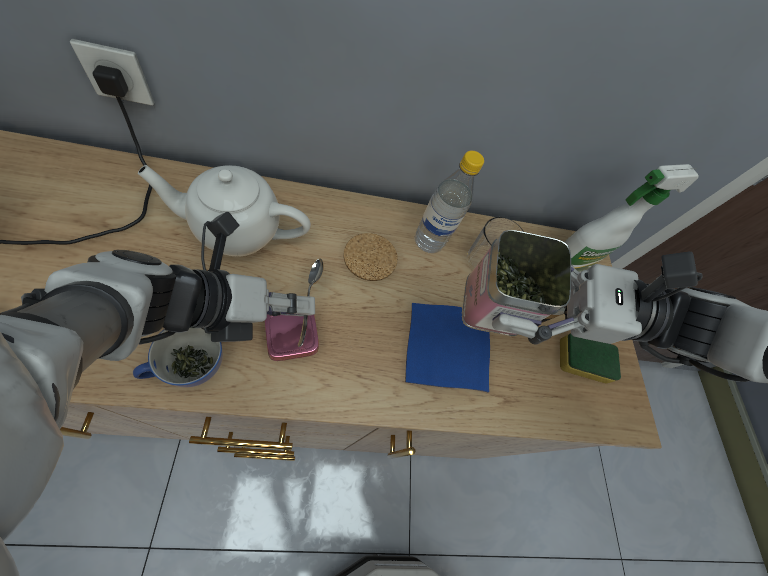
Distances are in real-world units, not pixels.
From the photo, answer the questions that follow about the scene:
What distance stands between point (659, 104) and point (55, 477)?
5.592 ft

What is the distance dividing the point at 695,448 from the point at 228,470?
184.1 centimetres

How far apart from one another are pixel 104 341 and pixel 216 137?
0.53 meters

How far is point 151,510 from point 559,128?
1.44 metres

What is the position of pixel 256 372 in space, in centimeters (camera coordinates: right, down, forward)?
(-19.0, 12.6, 55.2)

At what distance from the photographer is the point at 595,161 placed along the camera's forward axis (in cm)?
66.8

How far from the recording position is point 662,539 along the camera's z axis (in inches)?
53.62

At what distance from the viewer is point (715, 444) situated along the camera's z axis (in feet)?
5.19

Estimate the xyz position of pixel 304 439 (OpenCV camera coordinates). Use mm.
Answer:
(-200, 381, 934)

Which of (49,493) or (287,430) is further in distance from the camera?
(49,493)

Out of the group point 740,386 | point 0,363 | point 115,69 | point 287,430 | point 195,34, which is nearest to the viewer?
point 0,363

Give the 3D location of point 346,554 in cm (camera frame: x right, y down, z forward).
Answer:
(-11.6, 82.7, 115.1)

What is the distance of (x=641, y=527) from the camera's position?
136.6 cm

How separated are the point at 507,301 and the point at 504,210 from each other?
496 millimetres

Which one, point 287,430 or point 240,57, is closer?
point 240,57

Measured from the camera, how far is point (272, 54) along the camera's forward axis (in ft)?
1.73

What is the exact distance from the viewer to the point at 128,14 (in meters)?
0.49

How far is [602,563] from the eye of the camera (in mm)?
1285

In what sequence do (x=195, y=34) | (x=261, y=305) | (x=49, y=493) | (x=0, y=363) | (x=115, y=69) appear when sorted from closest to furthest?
(x=0, y=363) → (x=261, y=305) → (x=195, y=34) → (x=115, y=69) → (x=49, y=493)

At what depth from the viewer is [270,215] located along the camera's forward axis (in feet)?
1.87

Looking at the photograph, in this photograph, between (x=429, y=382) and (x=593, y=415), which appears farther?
(x=593, y=415)

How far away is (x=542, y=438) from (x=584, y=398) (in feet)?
0.38

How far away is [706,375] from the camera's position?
1693 millimetres
